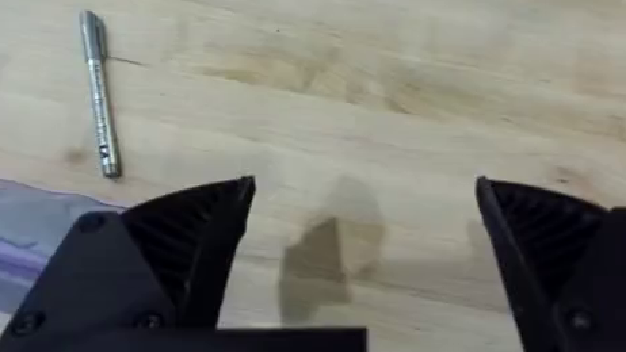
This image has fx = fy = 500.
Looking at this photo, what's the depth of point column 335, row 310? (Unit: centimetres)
36 centimetres
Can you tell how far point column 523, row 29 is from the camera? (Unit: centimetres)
40 centimetres
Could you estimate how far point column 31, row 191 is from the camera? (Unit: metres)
0.35 metres
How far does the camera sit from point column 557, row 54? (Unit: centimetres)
39 centimetres
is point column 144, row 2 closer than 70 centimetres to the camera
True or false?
True
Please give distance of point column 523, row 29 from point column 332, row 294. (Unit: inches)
11 inches
